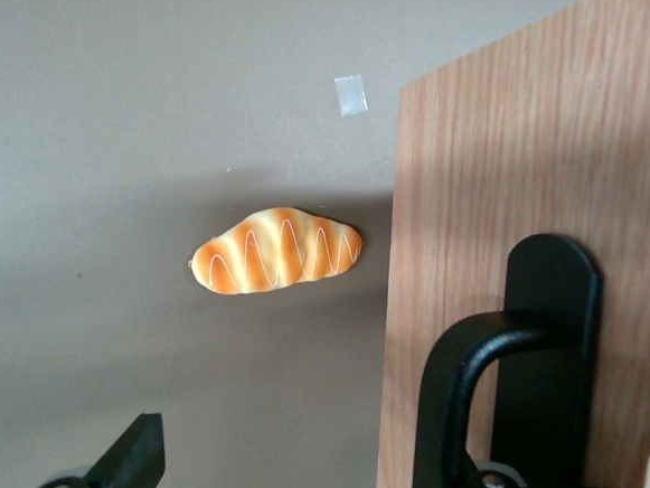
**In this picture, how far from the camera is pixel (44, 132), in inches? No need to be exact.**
12

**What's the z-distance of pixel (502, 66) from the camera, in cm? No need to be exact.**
14

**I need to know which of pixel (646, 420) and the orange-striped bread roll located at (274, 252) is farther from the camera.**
orange-striped bread roll located at (274, 252)

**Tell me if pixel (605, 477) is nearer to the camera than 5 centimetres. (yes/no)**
No.

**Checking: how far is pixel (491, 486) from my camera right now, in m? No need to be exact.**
0.10

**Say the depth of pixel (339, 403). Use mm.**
391

